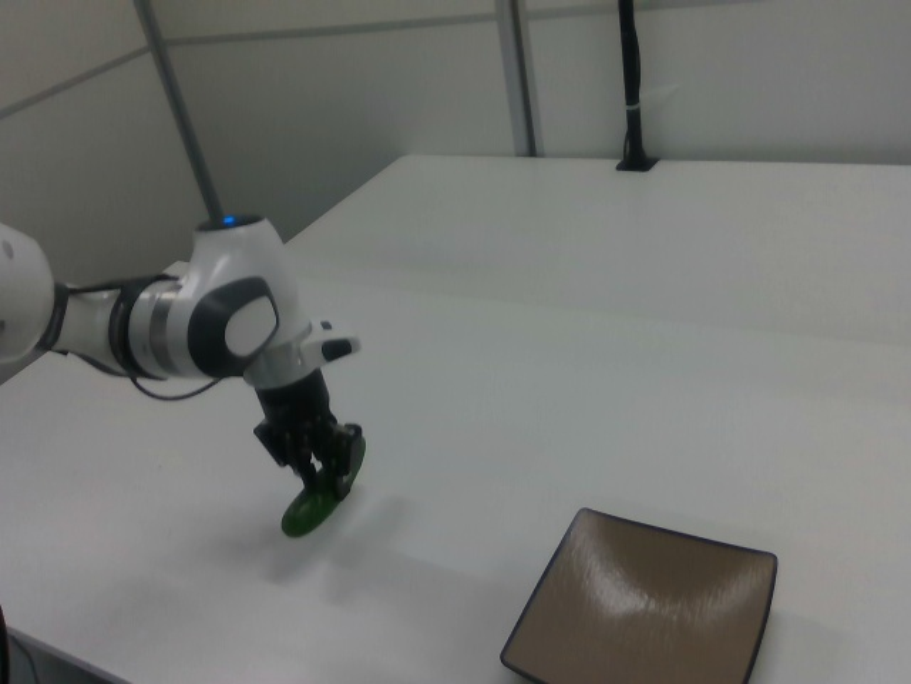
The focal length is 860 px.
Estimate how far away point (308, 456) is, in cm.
102.7
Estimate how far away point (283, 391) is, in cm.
92.4
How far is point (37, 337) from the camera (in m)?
0.631
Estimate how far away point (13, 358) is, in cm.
63.1
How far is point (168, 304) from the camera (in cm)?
79.6
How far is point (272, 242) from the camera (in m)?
0.865
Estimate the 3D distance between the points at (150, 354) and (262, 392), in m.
0.155
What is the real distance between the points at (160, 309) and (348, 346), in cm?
20.8
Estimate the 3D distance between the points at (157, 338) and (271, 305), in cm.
11.1
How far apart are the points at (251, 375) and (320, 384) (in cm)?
8.0
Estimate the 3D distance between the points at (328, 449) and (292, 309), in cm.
18.8
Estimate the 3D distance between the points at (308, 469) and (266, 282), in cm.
27.0
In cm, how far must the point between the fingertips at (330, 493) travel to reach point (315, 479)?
2.6
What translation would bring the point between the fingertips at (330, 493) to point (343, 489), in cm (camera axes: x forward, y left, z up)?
-2.6, -1.9, 1.0
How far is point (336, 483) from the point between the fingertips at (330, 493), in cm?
4.0
